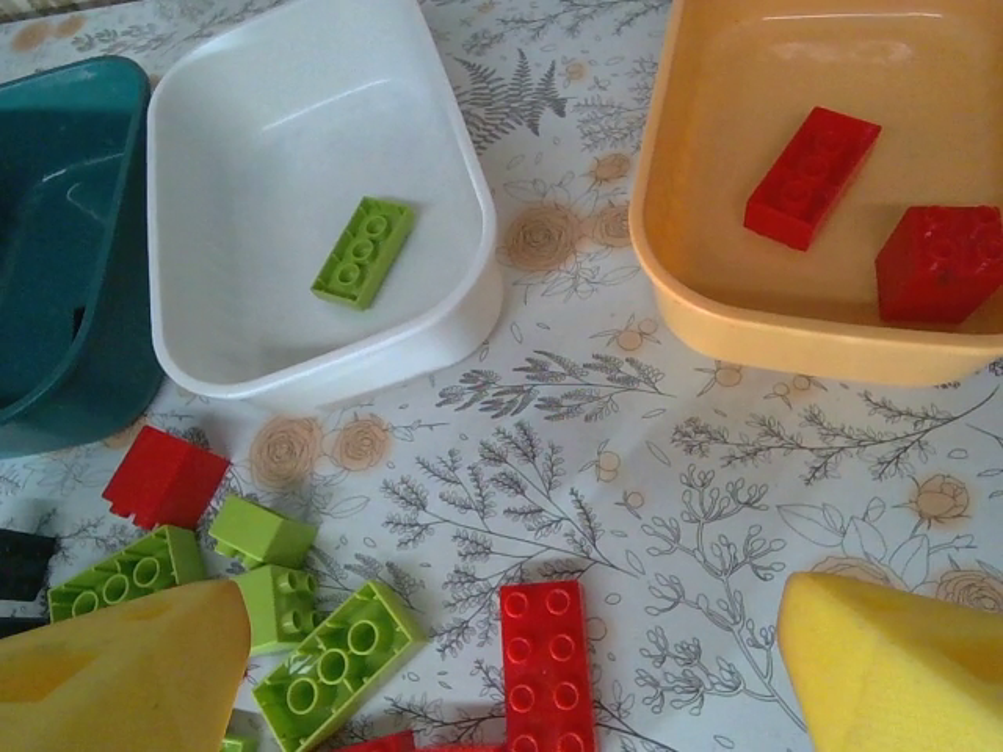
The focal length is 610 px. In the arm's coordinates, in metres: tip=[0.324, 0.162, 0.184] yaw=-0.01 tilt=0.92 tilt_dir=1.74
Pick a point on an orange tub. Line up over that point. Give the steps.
Orange tub: pixel (749, 63)
Spot straight below the gripper: (611, 651)
Error right in the image ≈ 0.105 m
Error up in the image ≈ 0.294 m
Image right, in the arm's axes = (cos(yaw), sin(yaw)) = (cos(-0.01), sin(-0.01)) = (1.000, -0.010)
Image up, in the arm's axes = (-sin(yaw), cos(yaw)) = (0.010, 1.000)
Move = error right · image right + error up · image up = 0.105 · (1.000, -0.010) + 0.294 · (0.010, 1.000) = (0.108, 0.293) m
Target = tip + move = (0.324, 0.162) + (0.108, 0.293) = (0.432, 0.455) m
Length of the move = √(0.108² + 0.293²) = 0.312 m
Lined up before moving (within 0.02 m)? 0.312 ≥ 0.02, so no
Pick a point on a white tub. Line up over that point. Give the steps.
White tub: pixel (315, 108)
Spot straight below the gripper: (611, 651)
Error right in the image ≈ -0.160 m
Error up in the image ≈ 0.327 m
Image right, in the arm's axes = (cos(yaw), sin(yaw)) = (cos(-0.01), sin(-0.01)) = (1.000, -0.010)
Image up, in the arm's axes = (-sin(yaw), cos(yaw)) = (0.010, 1.000)
Move = error right · image right + error up · image up = -0.160 · (1.000, -0.010) + 0.327 · (0.010, 1.000) = (-0.157, 0.329) m
Target = tip + move = (0.324, 0.162) + (-0.157, 0.329) = (0.167, 0.491) m
Length of the move = √((-0.157)² + 0.329²) = 0.365 m
Lined up before moving (within 0.02 m)? 0.365 ≥ 0.02, so no
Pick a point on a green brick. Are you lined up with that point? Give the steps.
Green brick: pixel (307, 697)
Spot straight below the gripper: (611, 651)
Error right in the image ≈ -0.121 m
Error up in the image ≈ -0.015 m
Image right, in the arm's axes = (cos(yaw), sin(yaw)) = (cos(-0.01), sin(-0.01)) = (1.000, -0.010)
Image up, in the arm's axes = (-sin(yaw), cos(yaw)) = (0.010, 1.000)
Move = error right · image right + error up · image up = -0.121 · (1.000, -0.010) + (-0.015) · (0.010, 1.000) = (-0.121, -0.014) m
Target = tip + move = (0.324, 0.162) + (-0.121, -0.014) = (0.203, 0.148) m
Length of the move = √((-0.121)² + (-0.014)²) = 0.122 m
Lined up (within 0.02 m)? 0.122 ≥ 0.02, so no
